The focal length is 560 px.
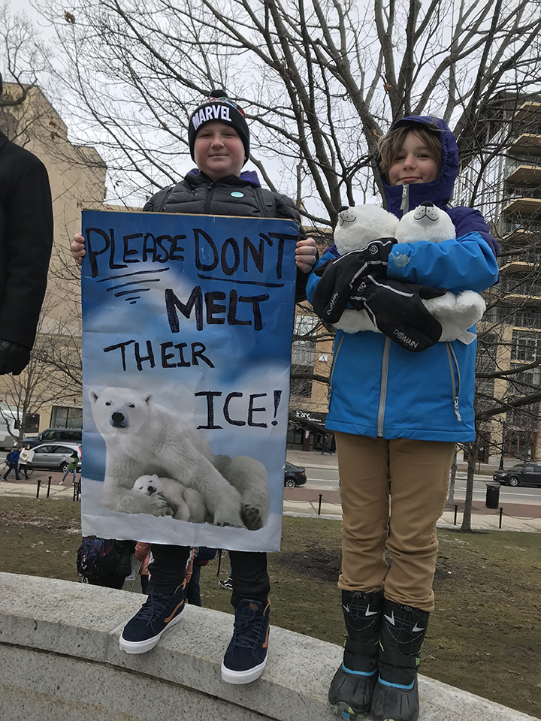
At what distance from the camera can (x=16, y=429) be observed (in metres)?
26.2

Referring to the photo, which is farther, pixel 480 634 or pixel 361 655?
pixel 480 634

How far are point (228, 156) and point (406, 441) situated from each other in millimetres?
1511

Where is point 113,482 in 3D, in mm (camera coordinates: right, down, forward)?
(-683, 532, 2430)

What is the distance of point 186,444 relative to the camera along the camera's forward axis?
94.3 inches

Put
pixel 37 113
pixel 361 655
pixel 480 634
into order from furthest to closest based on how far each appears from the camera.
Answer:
1. pixel 37 113
2. pixel 480 634
3. pixel 361 655

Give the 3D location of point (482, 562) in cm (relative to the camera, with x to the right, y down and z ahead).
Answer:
(383, 366, 1011)

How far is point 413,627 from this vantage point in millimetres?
1977

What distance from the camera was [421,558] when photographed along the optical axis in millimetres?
1993

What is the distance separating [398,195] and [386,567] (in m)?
1.44

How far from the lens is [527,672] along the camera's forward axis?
5105 mm

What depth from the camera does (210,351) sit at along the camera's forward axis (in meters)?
2.40

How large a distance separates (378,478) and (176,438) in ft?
2.84

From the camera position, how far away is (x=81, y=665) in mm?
2521

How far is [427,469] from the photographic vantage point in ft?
6.56

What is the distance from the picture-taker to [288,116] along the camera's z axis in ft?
21.7

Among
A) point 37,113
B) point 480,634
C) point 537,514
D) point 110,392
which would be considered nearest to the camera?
point 110,392

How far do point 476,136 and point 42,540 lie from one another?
8.90 meters

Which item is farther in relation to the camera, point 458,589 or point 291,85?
point 458,589

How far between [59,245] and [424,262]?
7904 mm

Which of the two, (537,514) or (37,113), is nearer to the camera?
(37,113)

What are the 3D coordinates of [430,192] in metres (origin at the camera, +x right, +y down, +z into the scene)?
(0.62, -0.65, 2.16)

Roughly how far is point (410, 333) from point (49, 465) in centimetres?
2437
